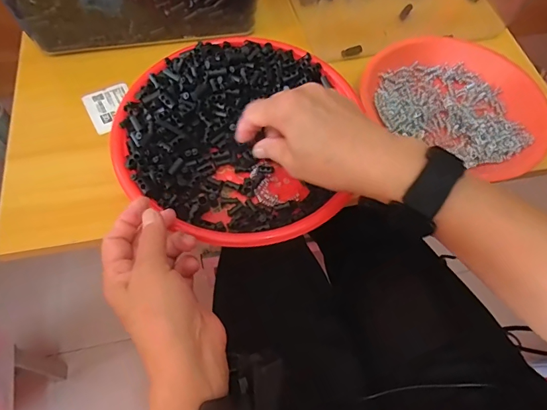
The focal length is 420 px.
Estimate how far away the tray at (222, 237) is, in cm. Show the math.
Endpoints: (114, 113), (364, 112)
Actual size ≈ 24.3 cm
Size in the image = √((364 - 114)² + (113 - 112)²) = 250 px
Depth = focal length · actual size / size in the image = 420 · 24.3 / 250 = 40.8 cm
